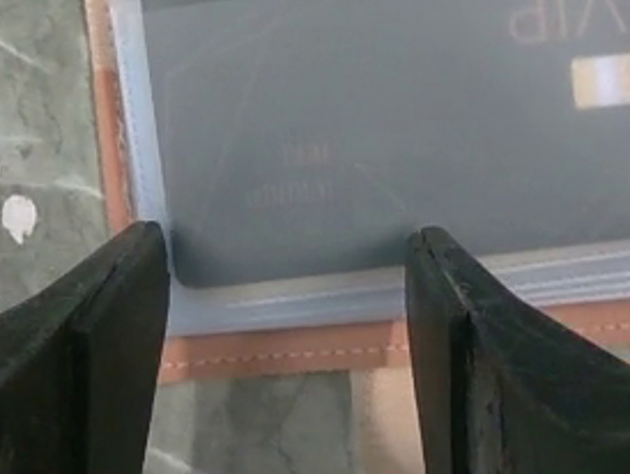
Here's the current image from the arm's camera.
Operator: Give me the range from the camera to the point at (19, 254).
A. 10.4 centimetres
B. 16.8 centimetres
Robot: B
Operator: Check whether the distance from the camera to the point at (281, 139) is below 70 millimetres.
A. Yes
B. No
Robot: B
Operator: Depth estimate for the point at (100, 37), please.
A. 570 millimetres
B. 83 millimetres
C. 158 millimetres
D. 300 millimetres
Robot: C
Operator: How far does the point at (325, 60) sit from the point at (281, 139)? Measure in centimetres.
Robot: 1.5 centimetres
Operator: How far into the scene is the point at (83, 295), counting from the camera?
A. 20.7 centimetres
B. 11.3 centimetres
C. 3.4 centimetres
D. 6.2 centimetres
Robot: B
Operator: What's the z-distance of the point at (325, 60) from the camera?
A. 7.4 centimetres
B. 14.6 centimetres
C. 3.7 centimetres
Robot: B
